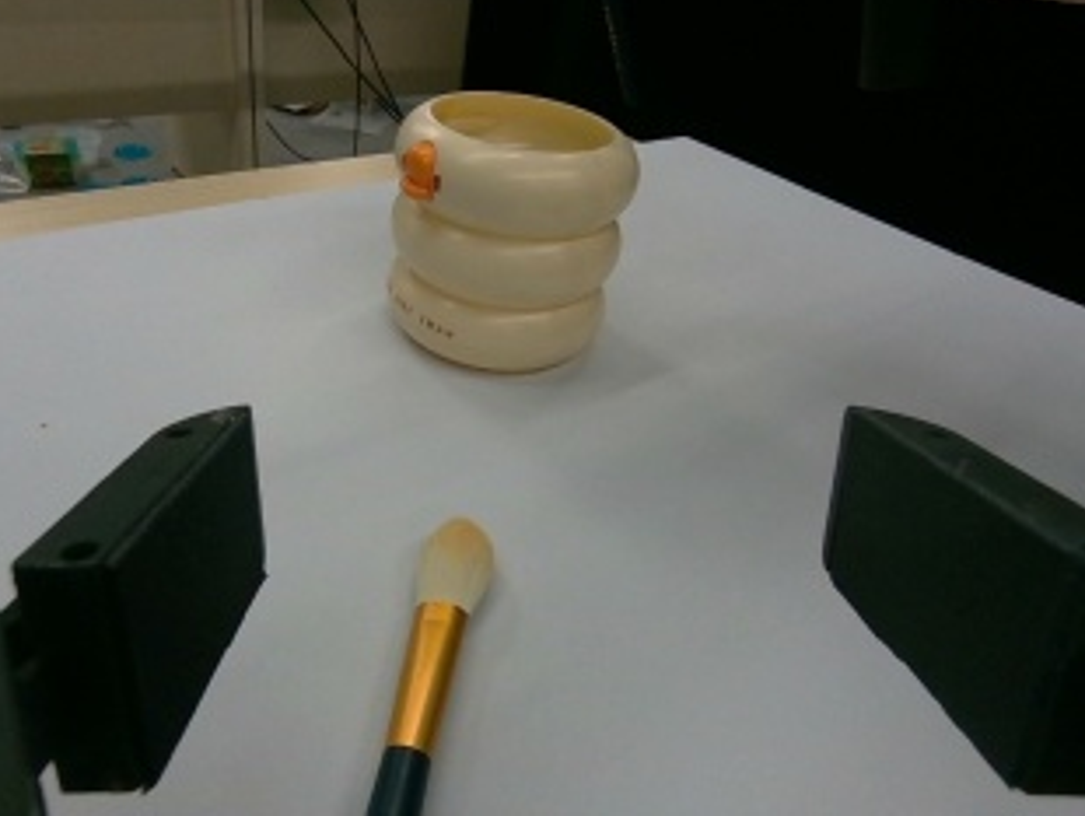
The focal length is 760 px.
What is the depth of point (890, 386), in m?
0.384
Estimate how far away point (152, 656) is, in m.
0.070
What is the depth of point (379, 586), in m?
0.241
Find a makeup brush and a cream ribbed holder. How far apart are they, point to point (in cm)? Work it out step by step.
Makeup brush: pixel (453, 572), depth ≈ 23.2 cm
Cream ribbed holder: pixel (516, 162), depth ≈ 28.5 cm
Gap in the image plane ≈ 14.3 cm
Depth gap = 28.5 - 23.2 = 5.3 cm
Distance = √(gap in the image plane² + depth gap²) = √(14.3² + 5.3²) = 15.3 cm
